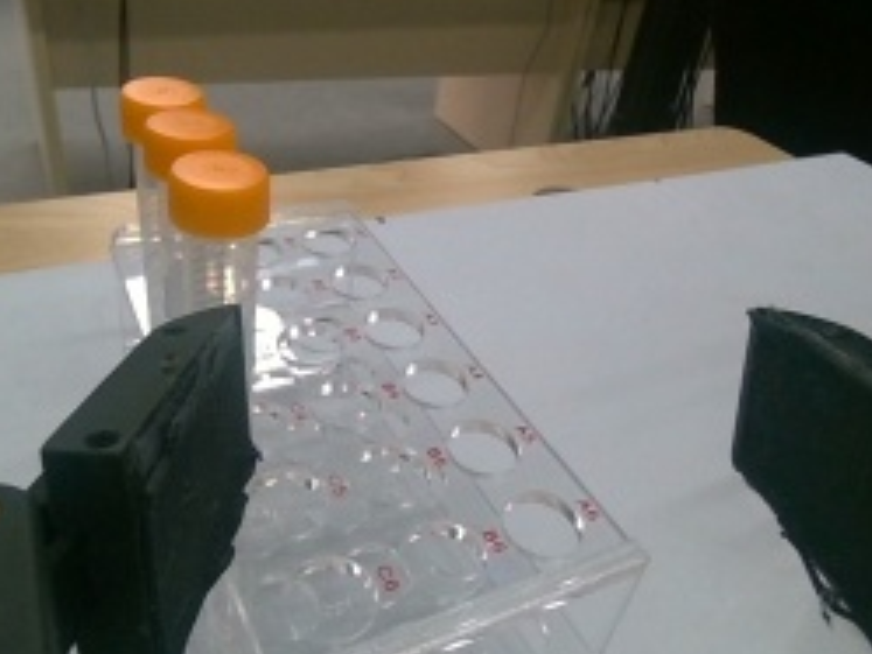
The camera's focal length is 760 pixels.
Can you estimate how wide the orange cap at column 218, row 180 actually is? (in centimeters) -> 2.0 cm
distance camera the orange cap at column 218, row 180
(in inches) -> 6.1 in
